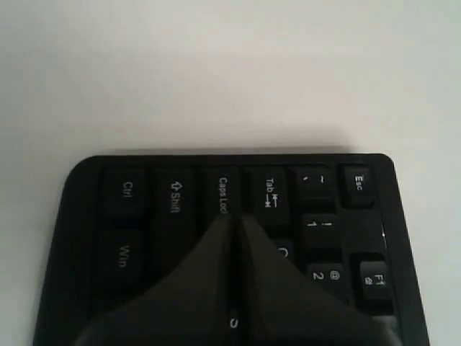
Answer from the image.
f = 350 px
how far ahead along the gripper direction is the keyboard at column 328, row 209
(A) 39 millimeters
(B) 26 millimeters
B
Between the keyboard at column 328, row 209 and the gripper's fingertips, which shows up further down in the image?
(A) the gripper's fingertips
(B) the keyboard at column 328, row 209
A
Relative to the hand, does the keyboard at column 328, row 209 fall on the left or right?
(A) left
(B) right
B
